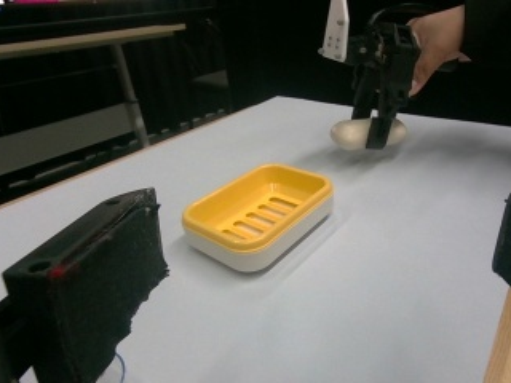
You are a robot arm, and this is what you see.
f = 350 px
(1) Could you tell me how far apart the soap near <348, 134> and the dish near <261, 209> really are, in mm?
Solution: about 145 mm
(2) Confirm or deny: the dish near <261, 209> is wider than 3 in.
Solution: yes
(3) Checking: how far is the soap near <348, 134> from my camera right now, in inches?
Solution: about 16.2 in
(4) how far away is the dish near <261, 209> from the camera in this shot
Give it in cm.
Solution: about 34.6 cm
